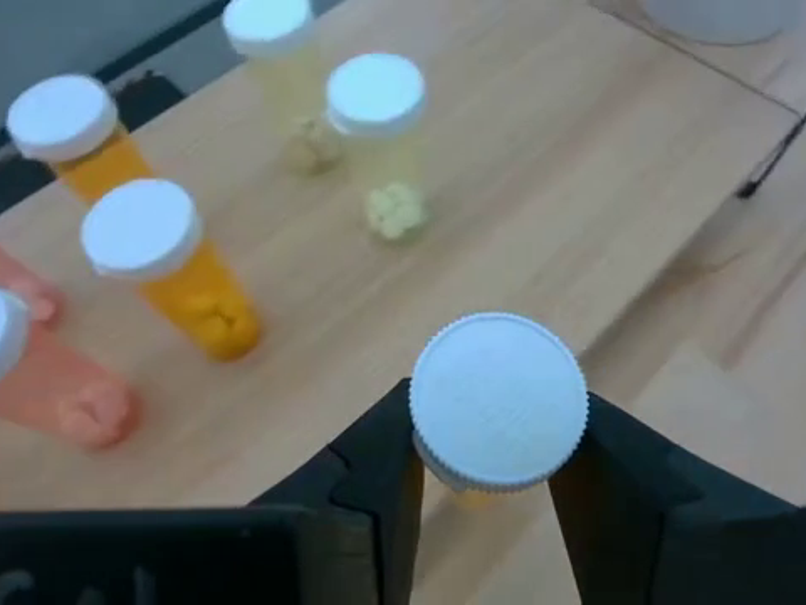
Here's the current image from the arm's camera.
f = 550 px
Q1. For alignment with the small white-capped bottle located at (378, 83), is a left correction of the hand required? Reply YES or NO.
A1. YES

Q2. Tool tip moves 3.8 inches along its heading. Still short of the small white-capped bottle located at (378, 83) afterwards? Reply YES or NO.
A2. NO

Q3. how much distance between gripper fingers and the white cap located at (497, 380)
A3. 29 millimetres

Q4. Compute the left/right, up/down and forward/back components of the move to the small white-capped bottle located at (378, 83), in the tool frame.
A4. 24 millimetres left; 62 millimetres up; 61 millimetres forward

